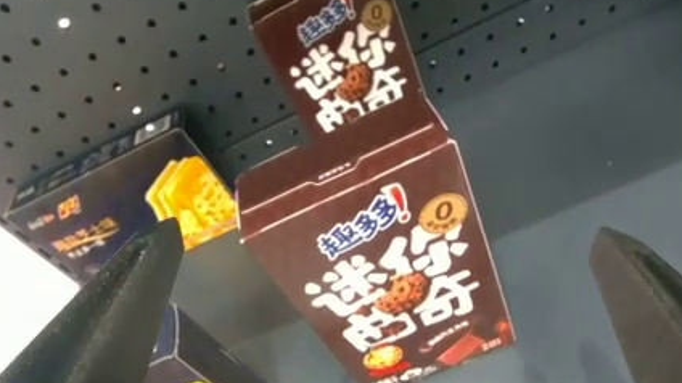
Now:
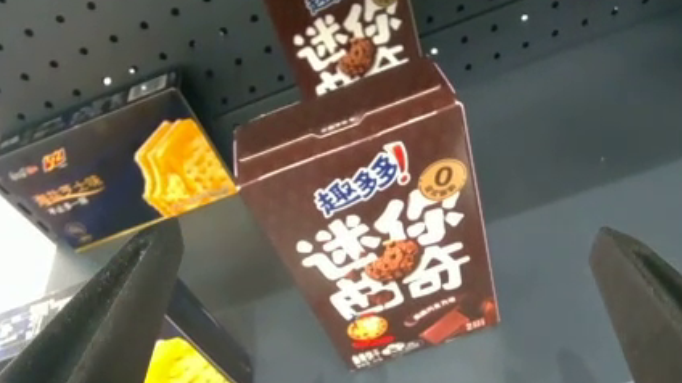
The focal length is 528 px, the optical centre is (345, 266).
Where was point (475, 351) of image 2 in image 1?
[494, 369]
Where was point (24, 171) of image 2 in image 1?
[42, 220]
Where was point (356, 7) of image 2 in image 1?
[349, 34]
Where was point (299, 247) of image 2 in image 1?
[308, 289]
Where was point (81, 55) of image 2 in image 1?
[86, 104]
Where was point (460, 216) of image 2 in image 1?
[465, 245]
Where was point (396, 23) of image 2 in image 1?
[390, 45]
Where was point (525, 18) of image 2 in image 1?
[520, 24]
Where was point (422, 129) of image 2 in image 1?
[417, 169]
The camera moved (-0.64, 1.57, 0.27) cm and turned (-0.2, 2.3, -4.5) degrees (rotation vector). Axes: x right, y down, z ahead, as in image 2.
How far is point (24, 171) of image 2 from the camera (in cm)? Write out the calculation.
Match in image 1: (42, 220)
Lens distortion: small
Without the rotation = (42, 220) rotated by (0.2, -2.3, 4.5) degrees = (18, 192)
Shift in y = 192 - 171 = 21 px
Pixels from centre = 192 - 266 = -74 px
Depth = (focal length * move down - pixels from centre * move ahead) / shift = (528 * 1.57 - (-74) * 0.27) / 21 = (828.96 - (-19.98)) / 21 = 848.94 / 21 = 40.4 cm
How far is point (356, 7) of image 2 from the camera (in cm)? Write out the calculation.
Match in image 1: (349, 34)
Lens distortion: small
Without the rotation = (349, 34) rotated by (0.2, -2.3, 4.5) degrees = (346, 32)
Shift in y = 32 - 7 = 25 px
Pixels from centre = 32 - 266 = -234 px
Depth = (focal length * move down - pixels from centre * move ahead) / shift = (528 * 1.57 - (-234) * 0.27) / 25 = (828.96 - (-63.18)) / 25 = 892.14 / 25 = 35.7 cm
